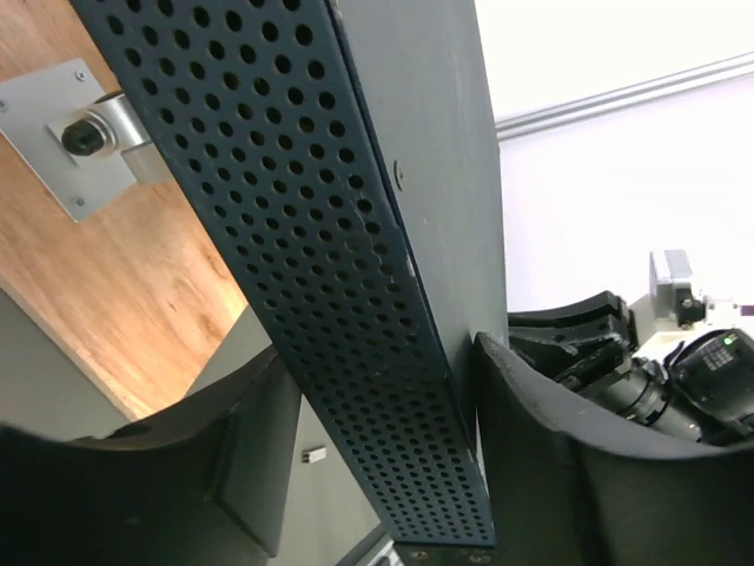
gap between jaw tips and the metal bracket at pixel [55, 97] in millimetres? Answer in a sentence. From the fingertips, the distance to the metal bracket at pixel [55, 97] comes to 354 mm.
